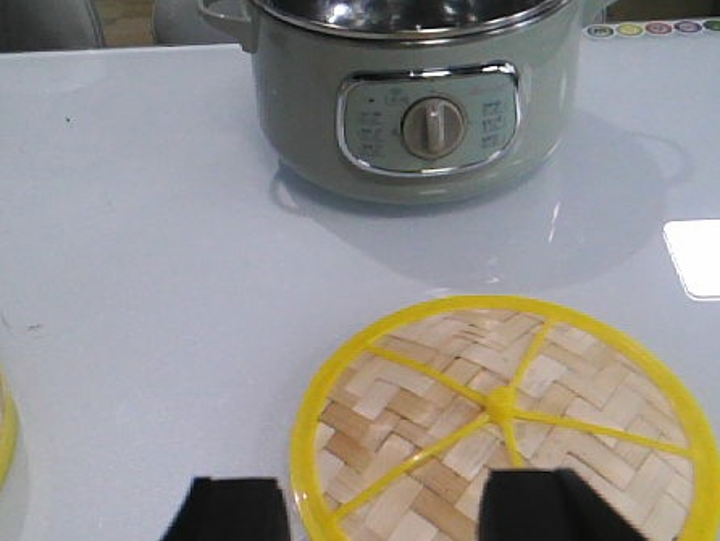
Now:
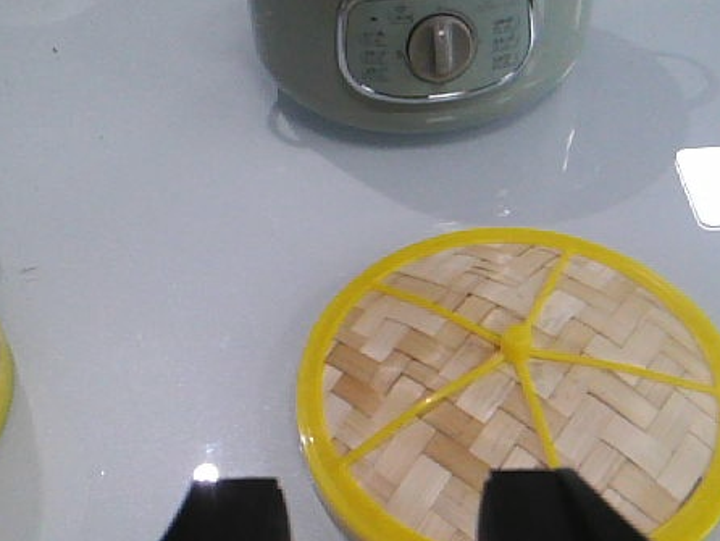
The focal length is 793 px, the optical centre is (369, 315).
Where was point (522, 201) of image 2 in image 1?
[508, 269]
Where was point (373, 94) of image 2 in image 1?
[369, 168]
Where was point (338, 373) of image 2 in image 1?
[330, 431]
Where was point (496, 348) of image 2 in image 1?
[482, 408]
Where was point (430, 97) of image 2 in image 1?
[423, 172]
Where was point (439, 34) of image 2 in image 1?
[432, 115]
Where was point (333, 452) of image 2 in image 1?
[324, 507]
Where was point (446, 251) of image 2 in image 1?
[436, 315]
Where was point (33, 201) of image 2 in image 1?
[42, 261]
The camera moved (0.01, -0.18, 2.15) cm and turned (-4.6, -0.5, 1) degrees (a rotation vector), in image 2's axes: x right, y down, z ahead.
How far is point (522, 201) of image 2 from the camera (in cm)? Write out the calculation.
In image 1: (508, 269)
Lens distortion: small
With the camera's turn undone = (508, 269) rotated by (4.6, 0.5, -1) degrees = (515, 202)
Shift in x = 515 - 522 = -7 px, too small to triangulate
Depth by eye: about 51.6 cm
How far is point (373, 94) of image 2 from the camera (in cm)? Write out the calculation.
In image 1: (369, 168)
Lens distortion: small
With the camera's turn undone = (369, 168) rotated by (4.6, 0.5, -1) degrees = (373, 101)
Shift in y = 101 - 94 = 7 px, too small to triangulate
Depth by eye: about 50.5 cm
